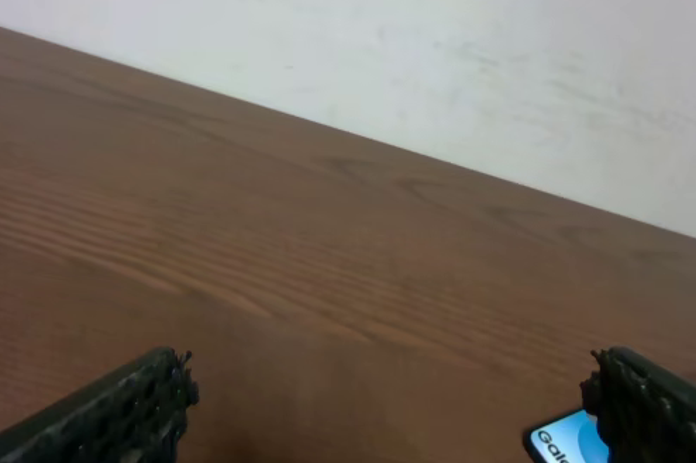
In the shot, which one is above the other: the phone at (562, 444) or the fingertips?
The fingertips appear above the phone at (562, 444) in the shot.
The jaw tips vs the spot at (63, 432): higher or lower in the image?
The jaw tips are higher in the image.
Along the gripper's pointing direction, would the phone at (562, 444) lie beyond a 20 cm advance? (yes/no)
no
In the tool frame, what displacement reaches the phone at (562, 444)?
Using the gripper's own axes, the move from the fingertips to the phone at (562, 444) is 11.2 cm right, 18.6 cm down and 12.4 cm forward.
